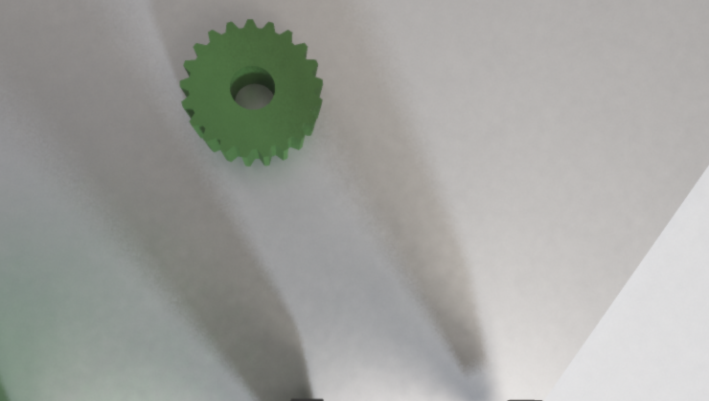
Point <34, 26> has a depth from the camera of 4.3 in.
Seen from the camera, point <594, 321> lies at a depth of 4.8 in.
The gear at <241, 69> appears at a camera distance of 4.1 in.
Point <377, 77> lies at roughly 4.7 in from the camera.
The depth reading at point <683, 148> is 5.1 in.
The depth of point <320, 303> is 4.5 in.
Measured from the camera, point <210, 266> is 4.4 in away.
